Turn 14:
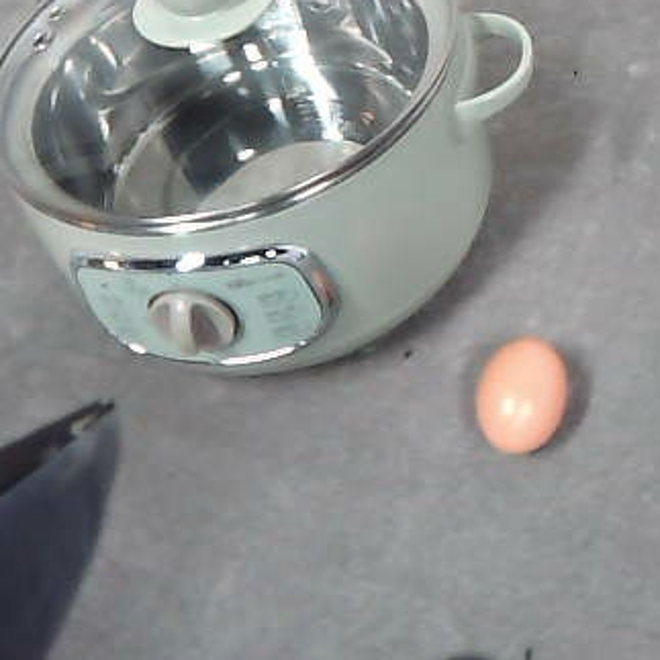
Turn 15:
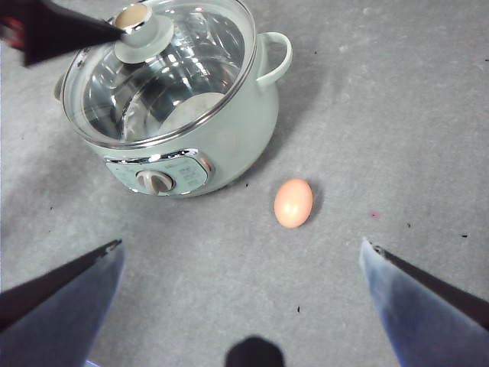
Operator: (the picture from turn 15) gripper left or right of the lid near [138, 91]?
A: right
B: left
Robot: A: right
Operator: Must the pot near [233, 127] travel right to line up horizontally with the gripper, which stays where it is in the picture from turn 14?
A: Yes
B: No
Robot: A: Yes
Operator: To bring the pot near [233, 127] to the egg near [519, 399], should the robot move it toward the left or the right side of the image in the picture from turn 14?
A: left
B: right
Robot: B: right
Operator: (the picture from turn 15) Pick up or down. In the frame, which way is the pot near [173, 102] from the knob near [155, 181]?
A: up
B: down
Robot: A: up
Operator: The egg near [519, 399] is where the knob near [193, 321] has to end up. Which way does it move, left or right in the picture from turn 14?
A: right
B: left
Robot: A: right
